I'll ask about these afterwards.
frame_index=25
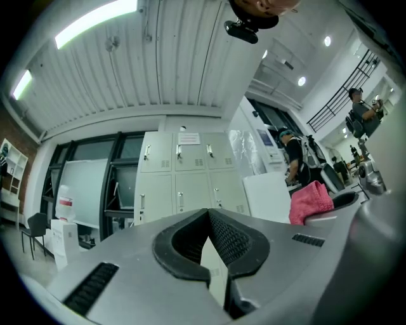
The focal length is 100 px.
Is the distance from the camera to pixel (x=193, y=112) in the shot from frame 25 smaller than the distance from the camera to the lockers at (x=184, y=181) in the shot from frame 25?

no

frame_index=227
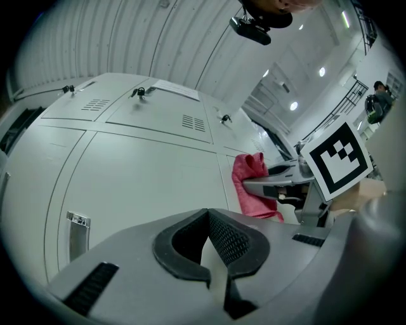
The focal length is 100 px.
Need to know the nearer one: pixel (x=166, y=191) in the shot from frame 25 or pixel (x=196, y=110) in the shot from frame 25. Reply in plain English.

Pretty sure it's pixel (x=166, y=191) in the shot from frame 25.

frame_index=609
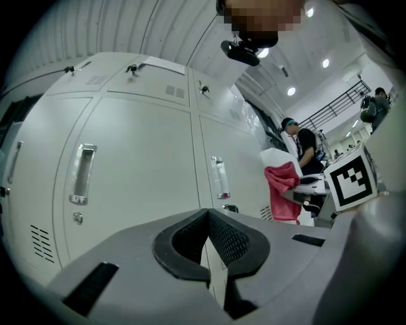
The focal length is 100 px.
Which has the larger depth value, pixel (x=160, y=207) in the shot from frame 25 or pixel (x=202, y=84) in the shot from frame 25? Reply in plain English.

Pixel (x=202, y=84) in the shot from frame 25 is the farther one.

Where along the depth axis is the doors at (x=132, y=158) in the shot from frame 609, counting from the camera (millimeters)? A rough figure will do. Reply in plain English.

Roughly 153 millimeters.

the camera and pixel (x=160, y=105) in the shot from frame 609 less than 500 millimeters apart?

yes

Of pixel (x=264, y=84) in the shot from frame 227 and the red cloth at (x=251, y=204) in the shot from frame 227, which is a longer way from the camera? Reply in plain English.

Pixel (x=264, y=84) in the shot from frame 227, it's more distant.

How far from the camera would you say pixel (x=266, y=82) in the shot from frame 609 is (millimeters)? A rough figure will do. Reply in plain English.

3089 millimeters.

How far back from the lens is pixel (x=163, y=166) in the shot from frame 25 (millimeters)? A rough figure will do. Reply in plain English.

Close to 774 millimeters.

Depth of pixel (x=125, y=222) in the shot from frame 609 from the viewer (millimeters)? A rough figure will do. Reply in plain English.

Looks like 109 millimeters.

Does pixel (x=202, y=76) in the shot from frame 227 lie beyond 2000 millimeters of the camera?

no

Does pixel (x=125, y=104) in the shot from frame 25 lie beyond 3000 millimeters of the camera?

no

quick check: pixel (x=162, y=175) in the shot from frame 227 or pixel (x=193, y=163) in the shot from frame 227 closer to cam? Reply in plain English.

Should be pixel (x=162, y=175) in the shot from frame 227.

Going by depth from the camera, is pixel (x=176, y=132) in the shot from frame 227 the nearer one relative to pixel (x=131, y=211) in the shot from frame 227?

no

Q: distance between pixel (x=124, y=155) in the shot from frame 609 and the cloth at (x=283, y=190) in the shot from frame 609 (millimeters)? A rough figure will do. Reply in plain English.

They're about 318 millimeters apart.

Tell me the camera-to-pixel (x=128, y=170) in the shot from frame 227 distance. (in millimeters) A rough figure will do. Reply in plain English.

Roughly 120 millimeters from the viewpoint.

